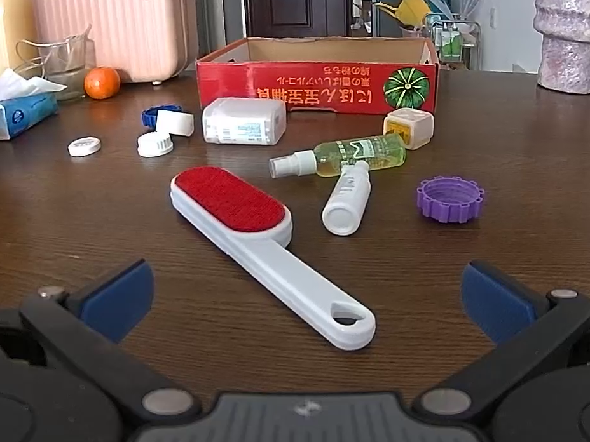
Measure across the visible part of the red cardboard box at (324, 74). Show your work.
Actual size: about 31.7 cm
Edges: (196, 73), (436, 76)
Size in the image = sqrt((436 - 196)^2 + (76 - 73)^2) = 240 px
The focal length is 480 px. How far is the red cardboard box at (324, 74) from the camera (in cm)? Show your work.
Distance from the camera = focal length * actual size / size in the image = 480 * 31.7 / 240 = 63.4 cm
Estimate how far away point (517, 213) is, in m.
0.362
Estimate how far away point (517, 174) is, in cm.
42.6
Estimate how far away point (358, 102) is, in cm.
60.3
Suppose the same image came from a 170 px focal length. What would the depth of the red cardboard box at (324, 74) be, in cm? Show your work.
Distance from the camera = focal length * actual size / size in the image = 170 * 31.7 / 240 = 22.5 cm
